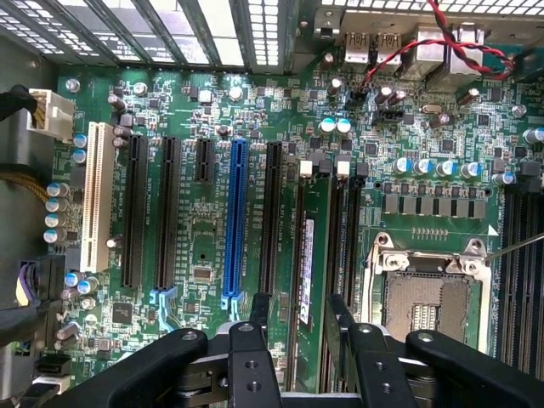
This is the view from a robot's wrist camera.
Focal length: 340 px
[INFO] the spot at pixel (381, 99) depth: 7.6 inches
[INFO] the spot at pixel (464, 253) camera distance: 7.8 inches
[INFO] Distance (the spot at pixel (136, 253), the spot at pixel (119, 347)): 2.3 inches
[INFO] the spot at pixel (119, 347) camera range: 8.0 inches
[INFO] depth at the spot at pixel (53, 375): 7.8 inches
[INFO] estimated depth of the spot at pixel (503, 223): 7.8 inches
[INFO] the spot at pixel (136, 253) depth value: 7.8 inches
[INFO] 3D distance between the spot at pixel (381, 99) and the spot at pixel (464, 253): 4.1 inches
